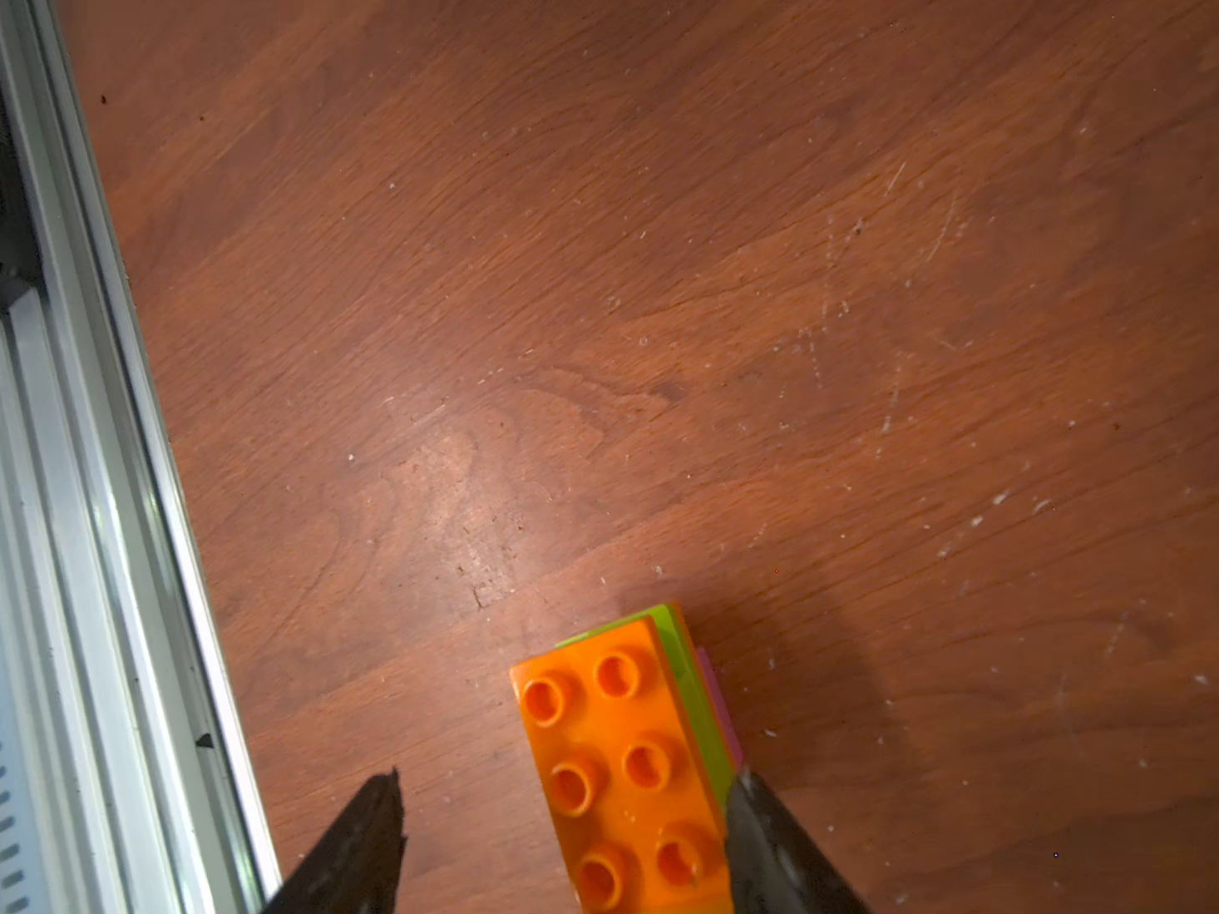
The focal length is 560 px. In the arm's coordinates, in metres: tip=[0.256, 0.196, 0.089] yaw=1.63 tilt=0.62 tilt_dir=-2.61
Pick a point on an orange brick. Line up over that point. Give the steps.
Orange brick: pixel (639, 829)
Going straight down, the gripper lands at: (588, 780)
Offset right in the image ≈ 0.010 m
Offset up in the image ≈ -0.007 m
Image right, in the arm's axes = (cos(yaw), sin(yaw)) = (cos(1.63), sin(1.63)) = (-0.059, 0.998)
Image up, in the arm's axes = (-sin(yaw), cos(yaw)) = (-0.998, -0.059)
Move = offset right · image right + offset up · image up = 0.010 · (-0.059, 0.998) + (-0.007) · (-0.998, -0.059) = (0.006, 0.010) m
New position = tip + move = (0.256, 0.196) + (0.006, 0.010) = (0.262, 0.206) m
Length of the move = √(0.006² + 0.010²) = 0.012 m
Lined up to begin with (within 0.02 m)? 0.012 < 0.02, so yes
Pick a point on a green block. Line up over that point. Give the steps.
Green block: pixel (712, 771)
Going straight down, the gripper lands at: (588, 780)
Offset right in the image ≈ 0.022 m
Offset up in the image ≈ 0.002 m
Image right, in the arm's axes = (cos(yaw), sin(yaw)) = (cos(1.63), sin(1.63)) = (-0.059, 0.998)
Image up, in the arm's axes = (-sin(yaw), cos(yaw)) = (-0.998, -0.059)
Move = offset right · image right + offset up · image up = 0.022 · (-0.059, 0.998) + 0.002 · (-0.998, -0.059) = (-0.003, 0.022) m
New position = tip + move = (0.256, 0.196) + (-0.003, 0.022) = (0.253, 0.218) m
Length of the move = √((-0.003)² + 0.022²) = 0.022 m
Lined up to begin with (within 0.02 m)? 0.022 ≥ 0.02, so no
